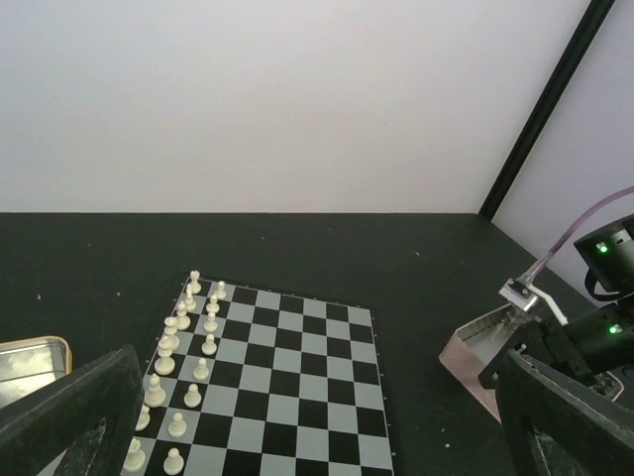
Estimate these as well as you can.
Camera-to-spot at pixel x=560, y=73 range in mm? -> ~829 millimetres
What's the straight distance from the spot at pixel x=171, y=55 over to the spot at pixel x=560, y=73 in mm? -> ~787 millimetres
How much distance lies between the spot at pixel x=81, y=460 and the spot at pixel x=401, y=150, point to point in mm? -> ~799 millimetres
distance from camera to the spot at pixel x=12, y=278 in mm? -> ~475 millimetres
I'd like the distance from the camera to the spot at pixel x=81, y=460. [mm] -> ~79 millimetres
